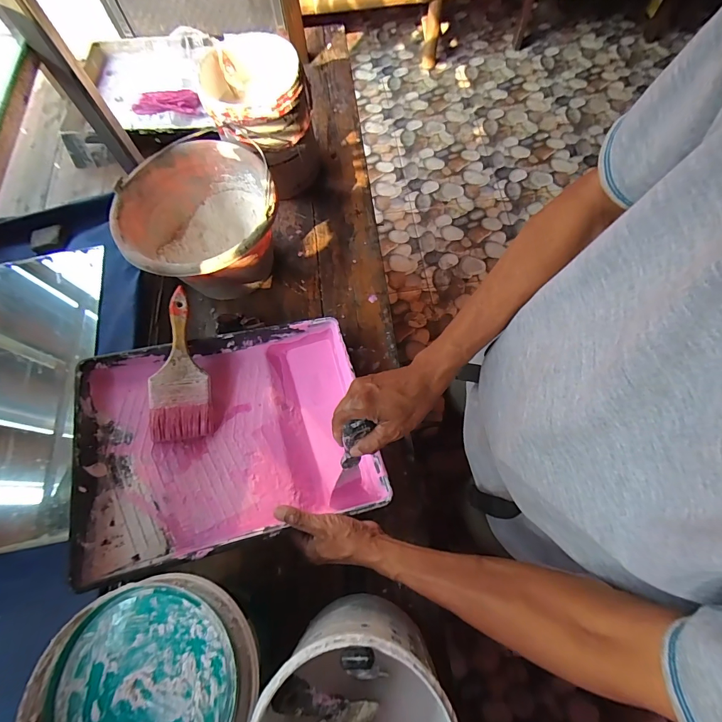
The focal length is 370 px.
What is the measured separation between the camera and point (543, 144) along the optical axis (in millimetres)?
1784

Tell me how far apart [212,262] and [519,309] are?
40.8 centimetres

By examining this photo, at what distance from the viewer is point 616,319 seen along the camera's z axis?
240 mm

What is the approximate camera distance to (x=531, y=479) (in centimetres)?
30.1

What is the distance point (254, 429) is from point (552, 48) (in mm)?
2665

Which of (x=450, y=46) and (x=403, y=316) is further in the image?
(x=450, y=46)

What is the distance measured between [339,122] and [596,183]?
0.696 metres

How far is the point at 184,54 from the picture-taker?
2.815 ft

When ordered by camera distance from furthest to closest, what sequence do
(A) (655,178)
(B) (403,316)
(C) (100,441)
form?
(B) (403,316) → (C) (100,441) → (A) (655,178)

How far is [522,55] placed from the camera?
2053 millimetres

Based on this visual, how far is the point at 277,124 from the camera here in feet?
2.047

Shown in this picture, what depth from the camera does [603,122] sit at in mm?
1817

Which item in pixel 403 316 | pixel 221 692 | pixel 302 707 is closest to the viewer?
pixel 221 692

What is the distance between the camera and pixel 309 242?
723mm

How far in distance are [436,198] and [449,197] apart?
0.063 meters

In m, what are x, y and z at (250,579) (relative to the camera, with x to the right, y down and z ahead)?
(-0.151, 0.298, 0.507)

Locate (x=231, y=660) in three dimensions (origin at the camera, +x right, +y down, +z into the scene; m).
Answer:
(-0.115, 0.266, 0.330)

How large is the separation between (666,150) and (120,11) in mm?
2474

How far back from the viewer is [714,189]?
0.188 metres

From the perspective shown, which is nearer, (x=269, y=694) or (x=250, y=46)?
(x=269, y=694)

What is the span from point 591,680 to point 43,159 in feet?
4.181

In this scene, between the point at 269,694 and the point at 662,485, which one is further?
the point at 269,694

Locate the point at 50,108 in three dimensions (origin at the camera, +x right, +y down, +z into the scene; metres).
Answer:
(-0.764, -0.620, 0.913)
